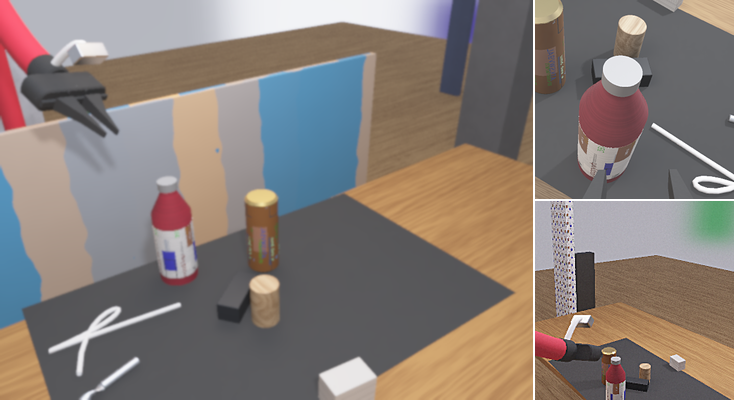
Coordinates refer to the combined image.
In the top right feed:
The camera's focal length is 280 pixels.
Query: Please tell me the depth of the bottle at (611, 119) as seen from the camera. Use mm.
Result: approx. 225 mm
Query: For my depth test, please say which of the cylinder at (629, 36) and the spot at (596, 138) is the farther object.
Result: the cylinder at (629, 36)
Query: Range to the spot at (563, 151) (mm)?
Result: approx. 348 mm
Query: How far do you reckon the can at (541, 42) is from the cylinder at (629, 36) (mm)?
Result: approx. 135 mm
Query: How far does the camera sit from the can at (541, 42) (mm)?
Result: approx. 304 mm
